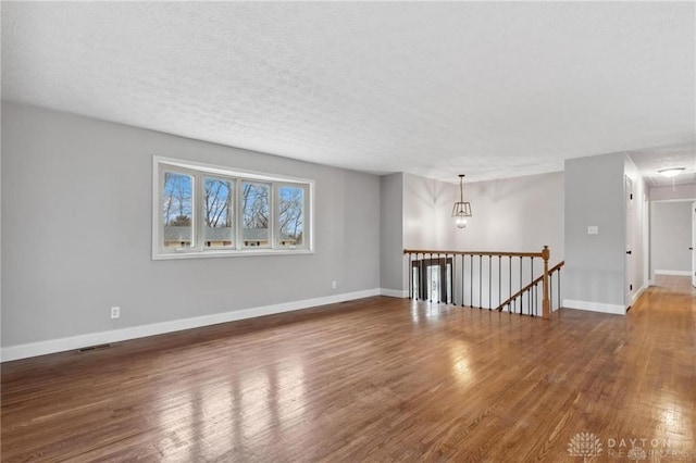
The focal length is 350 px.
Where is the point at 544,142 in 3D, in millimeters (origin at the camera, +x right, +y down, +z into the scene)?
(2721, -1228, 4902)

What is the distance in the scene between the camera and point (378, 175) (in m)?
7.36

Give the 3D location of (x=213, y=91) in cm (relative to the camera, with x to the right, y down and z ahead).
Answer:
(-120, -125, 315)

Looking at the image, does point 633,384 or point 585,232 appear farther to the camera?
point 585,232

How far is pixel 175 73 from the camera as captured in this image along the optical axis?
281 cm

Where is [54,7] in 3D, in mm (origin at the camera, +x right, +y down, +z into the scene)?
(-1683, -1290, 2031)

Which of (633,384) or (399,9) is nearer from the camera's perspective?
(399,9)

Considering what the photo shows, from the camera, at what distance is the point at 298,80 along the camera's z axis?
2.94 m

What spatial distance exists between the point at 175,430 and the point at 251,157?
12.7 feet

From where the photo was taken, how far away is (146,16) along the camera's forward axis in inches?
83.1

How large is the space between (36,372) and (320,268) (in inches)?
155

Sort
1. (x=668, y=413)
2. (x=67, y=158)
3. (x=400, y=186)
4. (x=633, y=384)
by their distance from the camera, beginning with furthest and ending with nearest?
(x=400, y=186) > (x=67, y=158) > (x=633, y=384) > (x=668, y=413)

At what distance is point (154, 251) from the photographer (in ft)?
14.1

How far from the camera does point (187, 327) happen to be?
4.59 meters

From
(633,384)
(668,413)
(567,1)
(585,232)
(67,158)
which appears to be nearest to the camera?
(567,1)

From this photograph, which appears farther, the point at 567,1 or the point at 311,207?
the point at 311,207

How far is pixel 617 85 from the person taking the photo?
3.00 metres

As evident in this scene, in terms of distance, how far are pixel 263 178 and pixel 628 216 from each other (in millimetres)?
5816

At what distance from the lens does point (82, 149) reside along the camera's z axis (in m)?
3.81

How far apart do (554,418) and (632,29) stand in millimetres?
2526

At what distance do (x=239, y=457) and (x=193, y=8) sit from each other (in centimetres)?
253

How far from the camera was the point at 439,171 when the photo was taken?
702cm

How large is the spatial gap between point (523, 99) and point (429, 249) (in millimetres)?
4849
